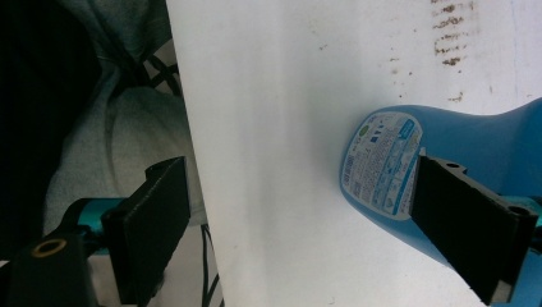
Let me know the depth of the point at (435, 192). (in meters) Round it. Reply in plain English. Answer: The point at (435, 192) appears at a camera distance of 0.09 m.
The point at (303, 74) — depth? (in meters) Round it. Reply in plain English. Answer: The distance from the camera to the point at (303, 74) is 0.24 m.
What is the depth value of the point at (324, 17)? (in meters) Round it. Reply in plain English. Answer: The range from the camera to the point at (324, 17) is 0.23 m.
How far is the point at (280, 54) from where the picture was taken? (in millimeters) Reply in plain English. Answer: Seen from the camera, the point at (280, 54) lies at a depth of 235 mm.
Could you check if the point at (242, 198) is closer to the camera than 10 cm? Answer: Nope.
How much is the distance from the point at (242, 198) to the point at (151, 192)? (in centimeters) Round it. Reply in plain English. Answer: The direct distance between the point at (242, 198) and the point at (151, 192) works out to 17 cm.
